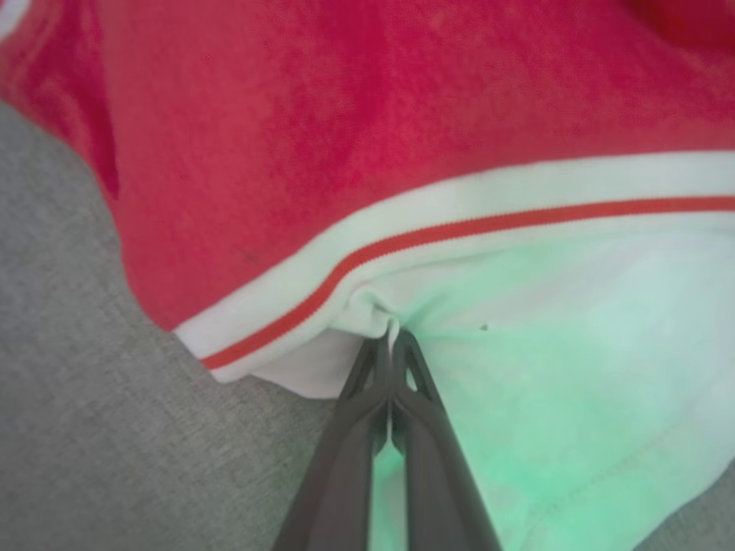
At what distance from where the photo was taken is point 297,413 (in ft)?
0.31

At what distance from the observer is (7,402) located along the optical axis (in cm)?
9.8

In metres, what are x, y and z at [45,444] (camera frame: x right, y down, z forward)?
(-0.084, 0.044, 0.097)

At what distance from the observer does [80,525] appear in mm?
95

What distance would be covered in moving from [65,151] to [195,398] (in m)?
0.07

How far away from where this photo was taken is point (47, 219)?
0.10 meters

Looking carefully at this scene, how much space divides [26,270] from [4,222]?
0.045 feet

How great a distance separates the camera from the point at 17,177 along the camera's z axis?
100 mm

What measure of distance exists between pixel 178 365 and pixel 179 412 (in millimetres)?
12

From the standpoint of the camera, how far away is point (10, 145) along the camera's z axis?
0.328 feet

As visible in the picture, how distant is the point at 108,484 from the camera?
0.312ft

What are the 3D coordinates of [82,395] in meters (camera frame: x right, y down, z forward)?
(-0.073, 0.031, 0.096)

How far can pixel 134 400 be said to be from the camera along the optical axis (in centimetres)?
9.5

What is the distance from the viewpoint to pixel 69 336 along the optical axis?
9.7cm

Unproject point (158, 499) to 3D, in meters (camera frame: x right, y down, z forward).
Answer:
(-0.054, 0.058, 0.094)

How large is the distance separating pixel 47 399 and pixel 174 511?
0.04 m
